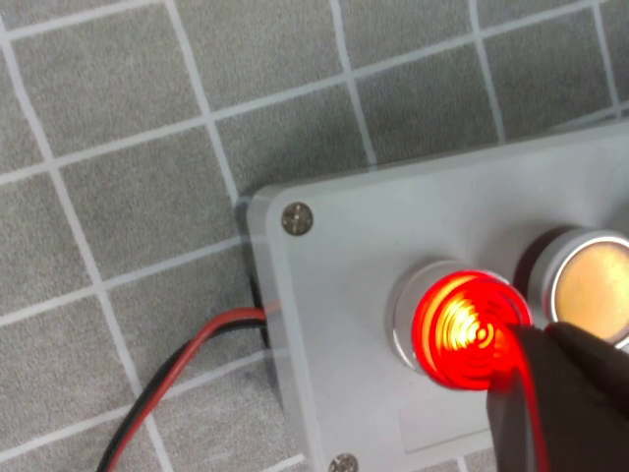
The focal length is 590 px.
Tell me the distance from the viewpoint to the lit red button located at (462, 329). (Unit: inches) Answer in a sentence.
The camera sees the lit red button located at (462, 329) at a depth of 4.7 in.
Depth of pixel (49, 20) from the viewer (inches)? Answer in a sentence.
Pixel (49, 20) sits 6.9 in from the camera.
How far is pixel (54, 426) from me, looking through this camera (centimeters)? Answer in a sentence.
Looking through the camera, pixel (54, 426) is about 18.4 cm away.
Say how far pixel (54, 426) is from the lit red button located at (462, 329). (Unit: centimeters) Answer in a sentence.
Measured in 3D, the distance from pixel (54, 426) to the lit red button located at (462, 329) is 13.2 cm.
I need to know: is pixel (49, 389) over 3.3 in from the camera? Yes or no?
yes
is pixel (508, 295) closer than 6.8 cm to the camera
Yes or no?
no
